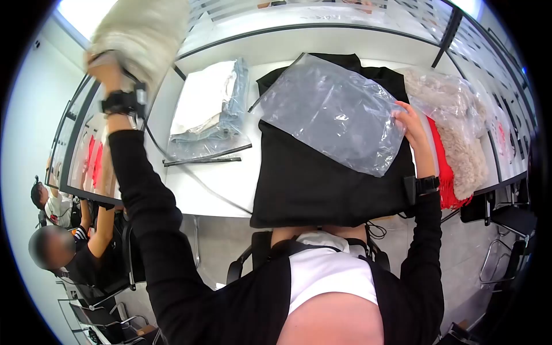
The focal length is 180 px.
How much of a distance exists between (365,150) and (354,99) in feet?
0.424

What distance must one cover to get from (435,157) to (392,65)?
31.5cm

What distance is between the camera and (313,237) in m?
0.451

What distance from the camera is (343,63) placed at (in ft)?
1.387

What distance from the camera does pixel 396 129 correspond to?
0.326 metres

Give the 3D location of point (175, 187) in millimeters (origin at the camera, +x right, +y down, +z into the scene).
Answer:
(-290, 49, 475)

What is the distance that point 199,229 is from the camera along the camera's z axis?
1.120 m

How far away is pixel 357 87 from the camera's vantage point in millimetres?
371

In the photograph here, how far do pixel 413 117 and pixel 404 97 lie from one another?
11.2cm

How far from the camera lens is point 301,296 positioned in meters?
0.181

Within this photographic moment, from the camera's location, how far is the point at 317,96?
408 millimetres

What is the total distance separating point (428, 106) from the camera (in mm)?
310

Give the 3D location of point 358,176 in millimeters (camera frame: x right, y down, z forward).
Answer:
(197, 13, 368)

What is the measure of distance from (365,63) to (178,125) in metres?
0.595

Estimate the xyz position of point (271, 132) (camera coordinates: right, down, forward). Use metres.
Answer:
(0.001, -0.095, 0.429)

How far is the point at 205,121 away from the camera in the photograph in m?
0.411
